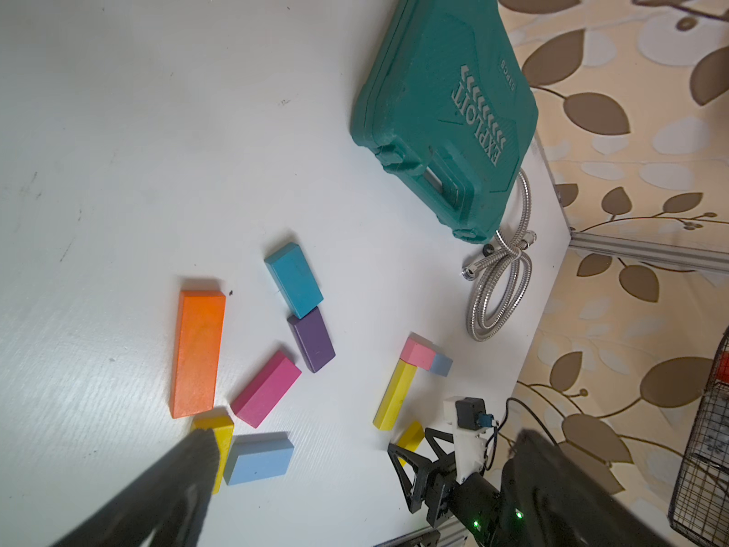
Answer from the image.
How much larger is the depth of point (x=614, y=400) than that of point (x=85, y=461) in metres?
Approx. 0.476 m

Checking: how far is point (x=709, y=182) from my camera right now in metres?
Approx. 0.500 m

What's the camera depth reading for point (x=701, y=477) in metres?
Approx. 0.519 m

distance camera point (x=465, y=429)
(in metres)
Approx. 0.406 m

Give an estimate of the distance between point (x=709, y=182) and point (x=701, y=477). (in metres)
Approx. 0.472 m

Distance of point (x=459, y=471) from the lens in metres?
Approx. 0.405 m

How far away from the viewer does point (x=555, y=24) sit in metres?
Approx. 0.397 m

